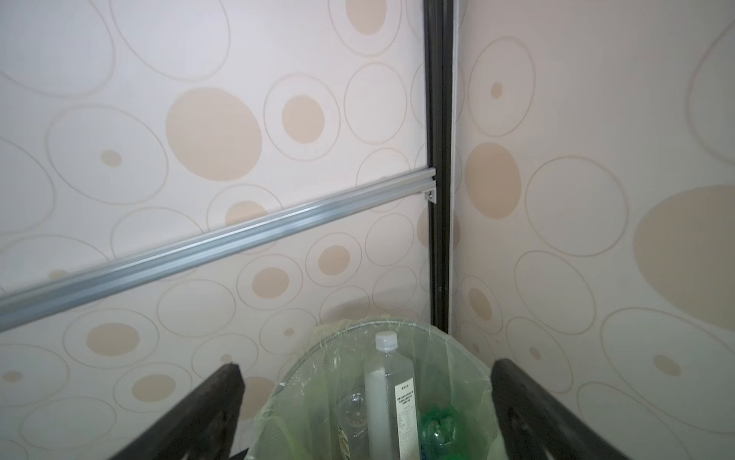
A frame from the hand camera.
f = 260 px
1. If the green bottle at (437, 429) tows the metal rail at (222, 239) behind it, which way is the pair heading in the image, left or right?
right
2. Two claims: the green bottle at (437, 429) is to the left of the metal rail at (222, 239), or the green bottle at (437, 429) is to the right of the metal rail at (222, 239), from the camera's view. Which direction appears in the true claim: right or left?
right
3. In pixel coordinates where y counts downward from the top row, which of the green bottle at (437, 429) or the metal rail at (222, 239) has the smaller y value?
the metal rail
